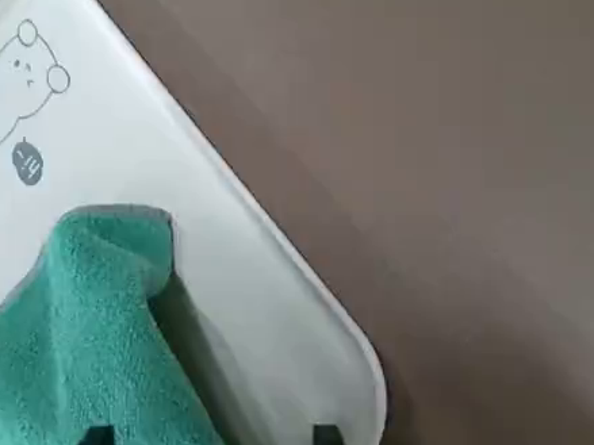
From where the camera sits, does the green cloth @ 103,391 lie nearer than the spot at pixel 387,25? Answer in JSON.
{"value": true}

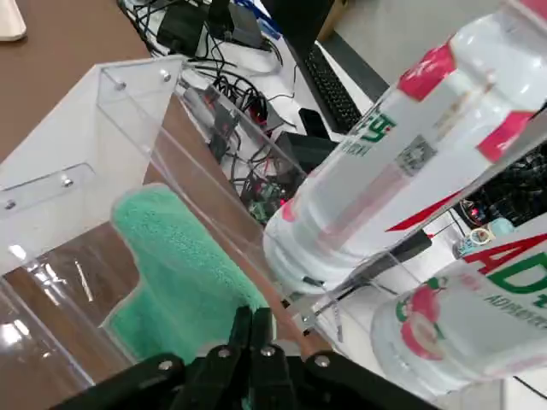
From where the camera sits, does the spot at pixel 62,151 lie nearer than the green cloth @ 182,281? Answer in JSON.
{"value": false}

